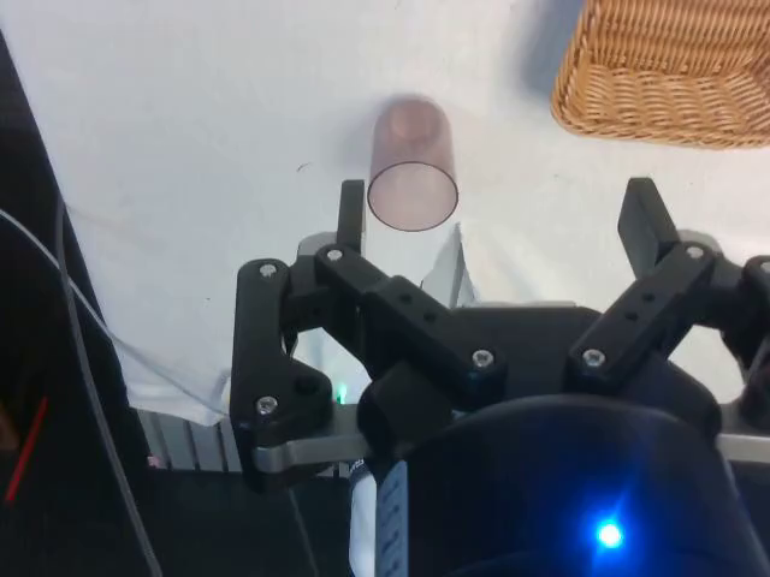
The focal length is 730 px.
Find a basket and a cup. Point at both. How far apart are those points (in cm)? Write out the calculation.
Basket: at (673, 84), depth ~ 56.0 cm
Cup: at (414, 179), depth ~ 53.7 cm
Difference across the image ~ 21.1 cm
Depth difference = 56.0 - 53.7 = 2.3 cm
Straight-line distance = sqrt(difference across the image**2 + depth difference**2) = sqrt(21.1**2 + 2.3**2) = 21.2 cm
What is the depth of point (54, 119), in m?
0.624
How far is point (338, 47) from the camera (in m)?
0.566
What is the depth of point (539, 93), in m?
0.591
